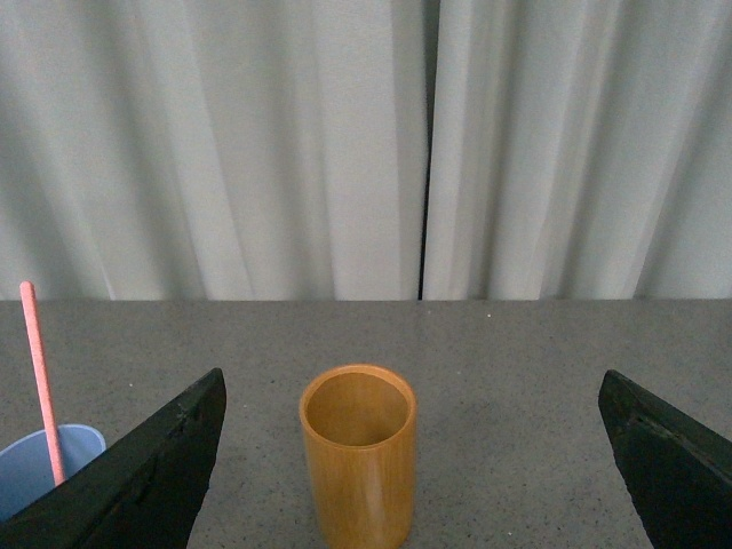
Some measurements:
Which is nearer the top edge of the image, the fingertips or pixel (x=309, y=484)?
The fingertips are closer to the top edge than pixel (x=309, y=484).
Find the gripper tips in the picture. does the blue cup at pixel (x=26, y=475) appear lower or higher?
In the picture, the blue cup at pixel (x=26, y=475) appears lower than the gripper tips.
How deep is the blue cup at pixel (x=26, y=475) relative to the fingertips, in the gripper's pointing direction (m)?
About 0.129 meters, forward only.
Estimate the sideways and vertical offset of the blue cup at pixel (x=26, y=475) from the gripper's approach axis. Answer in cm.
Move the gripper 24.6 centimeters to the left and 20.7 centimeters down.
